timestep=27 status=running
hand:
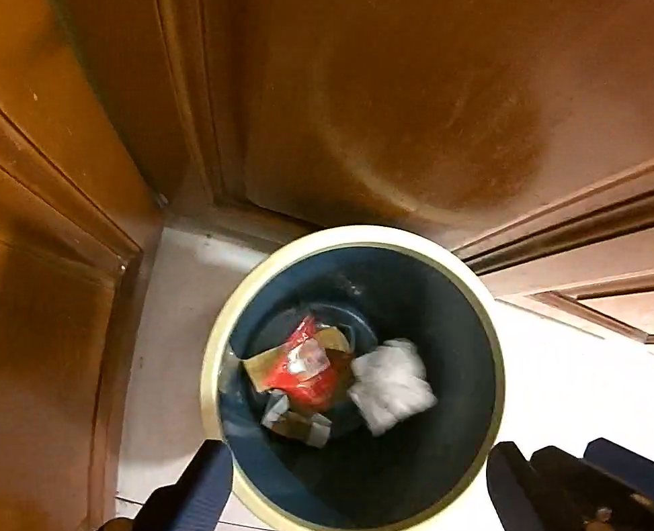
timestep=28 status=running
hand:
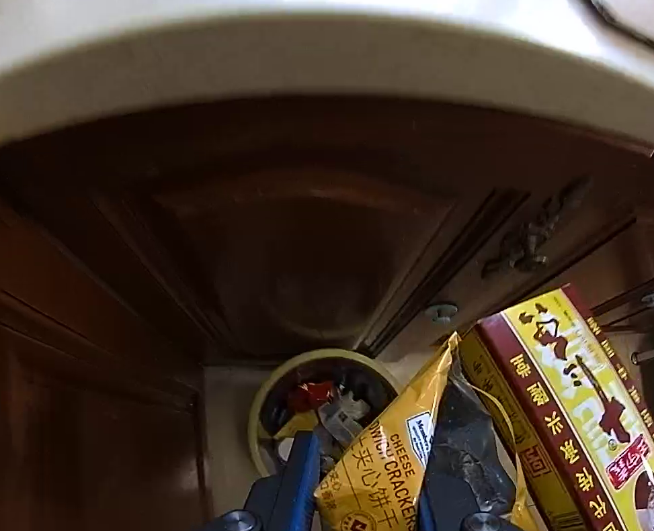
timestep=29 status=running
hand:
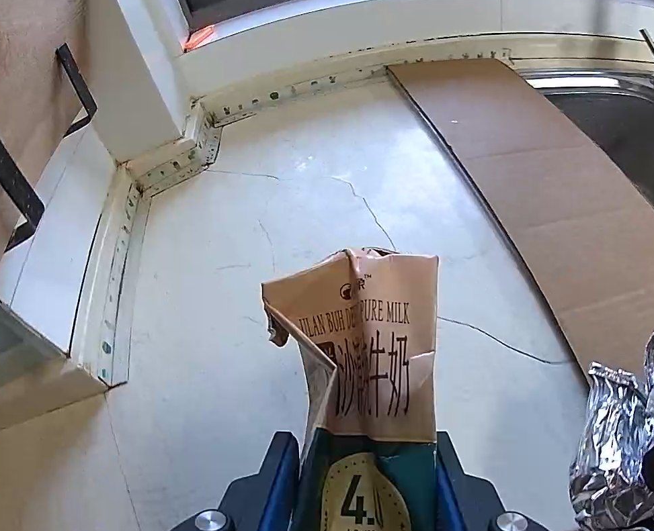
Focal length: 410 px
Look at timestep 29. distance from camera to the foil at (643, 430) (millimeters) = 115
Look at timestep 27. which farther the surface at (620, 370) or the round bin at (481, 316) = surface at (620, 370)
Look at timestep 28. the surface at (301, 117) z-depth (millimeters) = 181
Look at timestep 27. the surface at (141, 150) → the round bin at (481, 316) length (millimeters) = 304
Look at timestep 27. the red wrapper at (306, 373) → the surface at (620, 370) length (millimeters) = 569
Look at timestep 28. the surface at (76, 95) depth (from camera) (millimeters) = 133
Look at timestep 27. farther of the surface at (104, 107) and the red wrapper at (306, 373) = red wrapper at (306, 373)
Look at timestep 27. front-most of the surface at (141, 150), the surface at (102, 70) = surface at (102, 70)
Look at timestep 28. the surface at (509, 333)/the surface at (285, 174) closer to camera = surface at (509, 333)
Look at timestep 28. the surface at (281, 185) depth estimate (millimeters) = 236
